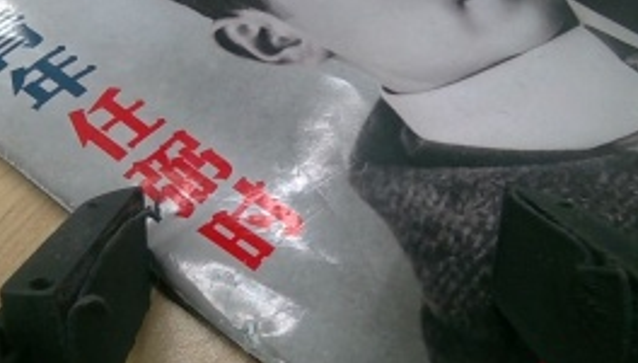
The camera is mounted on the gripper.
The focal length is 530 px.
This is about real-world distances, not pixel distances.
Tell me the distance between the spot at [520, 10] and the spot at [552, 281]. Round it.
They're about 10 cm apart.
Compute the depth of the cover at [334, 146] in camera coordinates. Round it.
About 12 cm from the camera.
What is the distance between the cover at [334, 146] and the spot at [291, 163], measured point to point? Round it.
approx 1 cm
